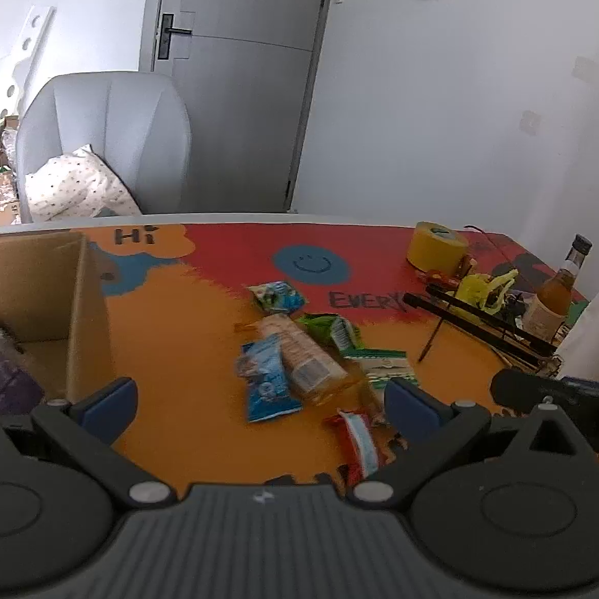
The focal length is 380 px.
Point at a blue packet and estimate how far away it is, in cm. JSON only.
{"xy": [259, 366], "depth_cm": 27.2}
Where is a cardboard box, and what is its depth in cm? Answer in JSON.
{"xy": [31, 285], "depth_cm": 25.2}
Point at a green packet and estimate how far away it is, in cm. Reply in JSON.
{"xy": [327, 329], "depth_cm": 33.6}
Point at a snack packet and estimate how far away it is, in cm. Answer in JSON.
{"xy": [273, 296], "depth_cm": 35.7}
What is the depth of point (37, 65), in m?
1.357
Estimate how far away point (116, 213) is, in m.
0.870
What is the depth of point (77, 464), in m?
0.067
